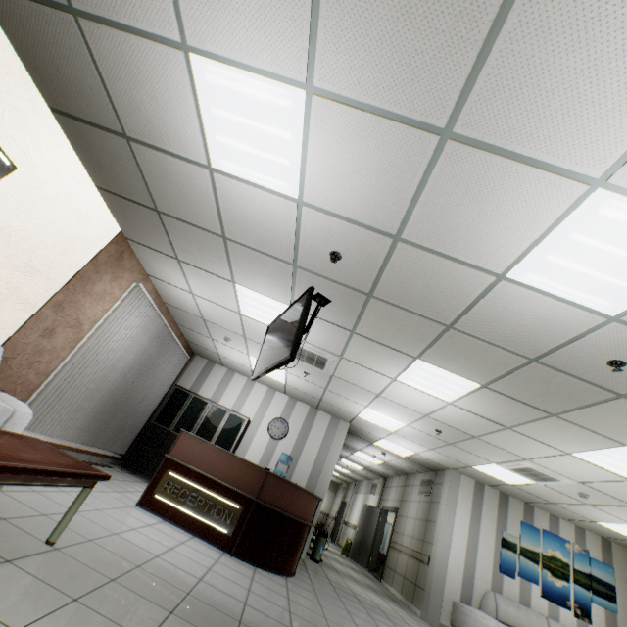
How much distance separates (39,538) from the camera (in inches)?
94.9

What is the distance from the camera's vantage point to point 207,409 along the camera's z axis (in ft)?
26.9

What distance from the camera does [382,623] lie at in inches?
193

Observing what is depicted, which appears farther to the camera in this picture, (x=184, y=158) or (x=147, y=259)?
(x=147, y=259)

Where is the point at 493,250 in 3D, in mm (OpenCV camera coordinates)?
(1530, -538, 2668)

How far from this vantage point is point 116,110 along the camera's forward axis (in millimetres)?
3072

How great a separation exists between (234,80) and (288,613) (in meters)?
5.10

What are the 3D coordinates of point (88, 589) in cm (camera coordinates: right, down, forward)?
(-148, 182, 206)

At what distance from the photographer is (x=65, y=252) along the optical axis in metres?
4.25

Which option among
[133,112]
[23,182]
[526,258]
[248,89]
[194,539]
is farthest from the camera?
[194,539]

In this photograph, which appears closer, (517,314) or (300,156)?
(300,156)

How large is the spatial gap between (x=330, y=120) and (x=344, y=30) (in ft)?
1.73

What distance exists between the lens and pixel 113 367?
5.95m

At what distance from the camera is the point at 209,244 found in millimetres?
4316

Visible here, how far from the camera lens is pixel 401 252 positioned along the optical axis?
121 inches

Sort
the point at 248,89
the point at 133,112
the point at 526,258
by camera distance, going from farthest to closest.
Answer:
1. the point at 133,112
2. the point at 526,258
3. the point at 248,89

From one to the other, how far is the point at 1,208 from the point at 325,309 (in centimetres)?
385

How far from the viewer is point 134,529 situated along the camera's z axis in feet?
12.0

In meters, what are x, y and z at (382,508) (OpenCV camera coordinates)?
(2.74, 7.76, 12.45)

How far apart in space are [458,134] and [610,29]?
30.0 inches

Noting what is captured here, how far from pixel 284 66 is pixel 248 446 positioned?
826cm

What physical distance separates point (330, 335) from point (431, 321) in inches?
68.8

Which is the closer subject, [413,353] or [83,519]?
[83,519]
